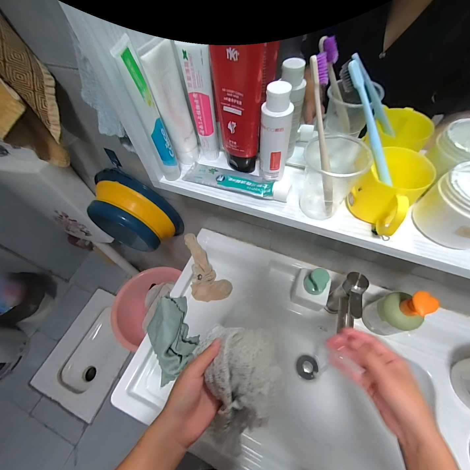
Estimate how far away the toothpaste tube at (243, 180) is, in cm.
34.2
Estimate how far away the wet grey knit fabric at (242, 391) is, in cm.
30.8
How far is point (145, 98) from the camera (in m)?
0.29
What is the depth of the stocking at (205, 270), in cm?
63.2
